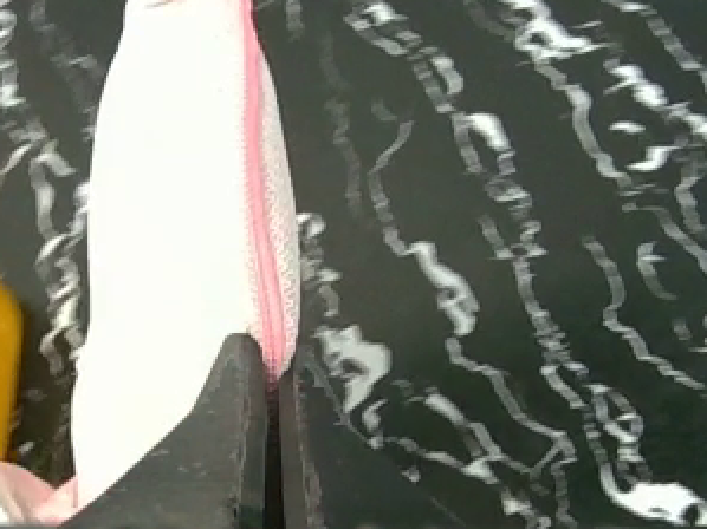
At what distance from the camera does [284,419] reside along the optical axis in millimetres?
117

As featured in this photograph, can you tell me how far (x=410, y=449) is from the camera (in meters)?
0.405

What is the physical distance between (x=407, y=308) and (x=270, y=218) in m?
0.294

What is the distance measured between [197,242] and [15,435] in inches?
13.83

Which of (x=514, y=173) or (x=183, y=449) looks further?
(x=514, y=173)

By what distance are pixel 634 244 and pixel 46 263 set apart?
0.309 meters

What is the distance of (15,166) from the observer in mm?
544

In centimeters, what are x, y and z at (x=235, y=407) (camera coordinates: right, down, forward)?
(-1.5, 1.8, 11.3)

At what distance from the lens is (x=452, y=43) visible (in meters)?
0.486

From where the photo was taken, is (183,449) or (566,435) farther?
(566,435)

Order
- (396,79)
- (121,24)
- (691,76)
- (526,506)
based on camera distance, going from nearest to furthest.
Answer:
(526,506) < (691,76) < (396,79) < (121,24)

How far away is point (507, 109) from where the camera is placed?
1.512ft

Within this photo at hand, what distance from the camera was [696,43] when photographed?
1.462ft

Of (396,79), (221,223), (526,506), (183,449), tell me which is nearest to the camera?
(183,449)

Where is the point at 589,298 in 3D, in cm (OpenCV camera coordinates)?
(10.2, 1.5, 41.0)

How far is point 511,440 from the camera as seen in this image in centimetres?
39.5

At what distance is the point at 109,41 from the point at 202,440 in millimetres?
505

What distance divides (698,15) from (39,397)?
1.243 ft

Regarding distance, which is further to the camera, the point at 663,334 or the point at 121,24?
the point at 121,24

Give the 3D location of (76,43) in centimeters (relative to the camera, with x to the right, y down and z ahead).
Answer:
(-17.5, -13.9, 57.1)

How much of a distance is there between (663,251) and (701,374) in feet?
0.185

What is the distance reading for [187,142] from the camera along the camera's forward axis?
169 millimetres

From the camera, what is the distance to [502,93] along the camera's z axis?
1.526 ft
